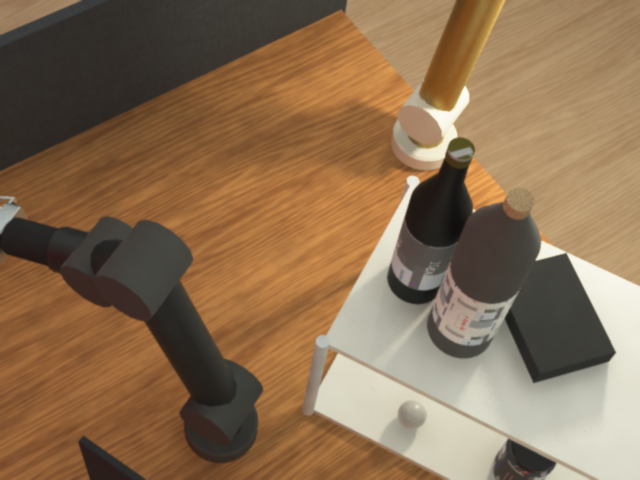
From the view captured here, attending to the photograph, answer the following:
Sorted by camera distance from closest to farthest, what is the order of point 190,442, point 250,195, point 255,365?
1. point 190,442
2. point 255,365
3. point 250,195

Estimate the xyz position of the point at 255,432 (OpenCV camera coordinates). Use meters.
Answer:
(-0.092, 0.273, 1.494)

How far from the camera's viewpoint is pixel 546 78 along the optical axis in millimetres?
2713

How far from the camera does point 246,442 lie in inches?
58.36

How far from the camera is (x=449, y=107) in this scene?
1.677m

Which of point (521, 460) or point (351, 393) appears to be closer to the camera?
point (521, 460)

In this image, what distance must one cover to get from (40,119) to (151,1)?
0.261 m

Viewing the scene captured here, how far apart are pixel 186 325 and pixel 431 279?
31.2 cm

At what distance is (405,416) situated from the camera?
151.0 centimetres

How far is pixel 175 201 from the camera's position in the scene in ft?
5.625

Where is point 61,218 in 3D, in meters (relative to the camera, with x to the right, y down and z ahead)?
(-0.413, -0.034, 1.679)

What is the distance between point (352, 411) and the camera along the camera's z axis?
5.069ft

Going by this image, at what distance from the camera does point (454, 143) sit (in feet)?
3.776

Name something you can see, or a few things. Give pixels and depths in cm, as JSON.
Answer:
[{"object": "ball", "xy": [412, 414], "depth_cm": 150.7}]

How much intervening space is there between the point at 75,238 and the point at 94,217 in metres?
0.336

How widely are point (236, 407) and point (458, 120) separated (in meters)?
1.399

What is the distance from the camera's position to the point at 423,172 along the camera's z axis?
1788 mm

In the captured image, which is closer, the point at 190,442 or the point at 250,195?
the point at 190,442
